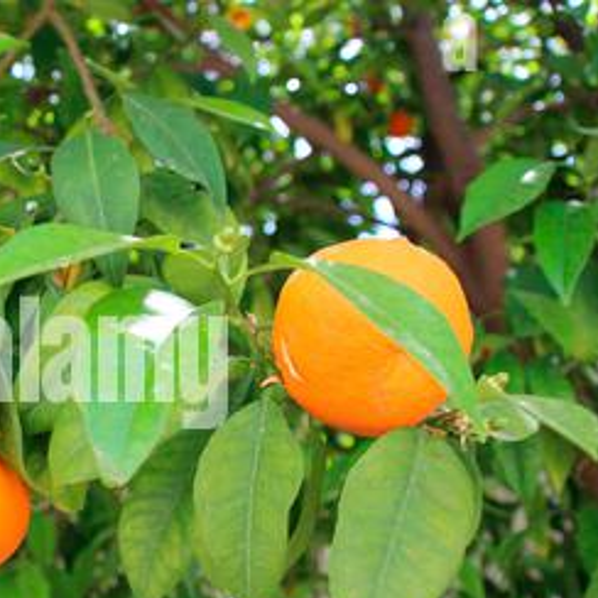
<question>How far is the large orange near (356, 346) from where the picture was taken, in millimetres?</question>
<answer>623 mm</answer>
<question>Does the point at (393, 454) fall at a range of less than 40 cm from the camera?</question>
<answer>No</answer>
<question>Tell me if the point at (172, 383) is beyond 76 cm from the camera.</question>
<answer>No</answer>
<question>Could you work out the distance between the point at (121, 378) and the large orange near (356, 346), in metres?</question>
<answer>0.103 m</answer>
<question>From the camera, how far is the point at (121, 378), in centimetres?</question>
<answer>56.4 cm</answer>
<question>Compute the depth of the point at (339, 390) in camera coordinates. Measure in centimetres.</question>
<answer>63.6 cm</answer>
